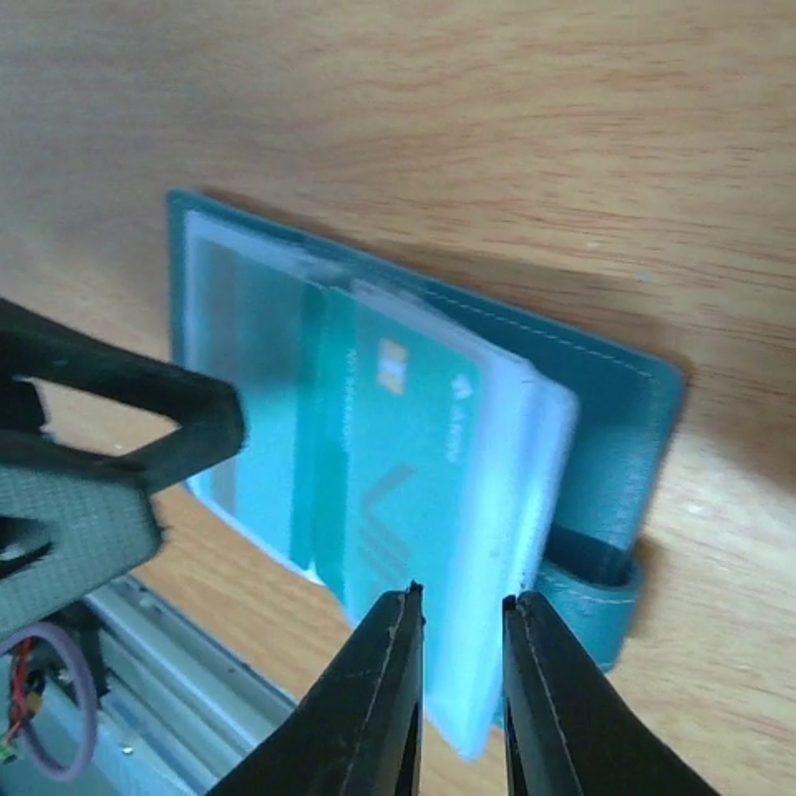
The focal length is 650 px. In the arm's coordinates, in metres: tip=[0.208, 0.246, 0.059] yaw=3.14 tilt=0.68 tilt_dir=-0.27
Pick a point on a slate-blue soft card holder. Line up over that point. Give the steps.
Slate-blue soft card holder: at (630, 390)
Going straight down, the gripper lands at: (601, 516)
Offset right in the picture: about 0.004 m
Offset up in the picture: about 0.026 m
Picture right, in the arm's axes = (cos(yaw), sin(yaw)) = (cos(3.14), sin(3.14)) = (-1.000, 0.002)
Picture up, in the arm's axes = (-sin(yaw), cos(yaw)) = (-0.002, -1.000)
Move = offset right * picture right + offset up * picture up = 0.004 * (-1.000, 0.002) + 0.026 * (-0.002, -1.000) = (-0.004, -0.026) m
Target = tip + move = (0.208, 0.246) + (-0.004, -0.026) = (0.204, 0.220) m
Length of the move = sqrt((-0.004)^2 + (-0.026)^2) = 0.026 m
Already lined up (within 0.02 m)? 0.026 >= 0.02, so no
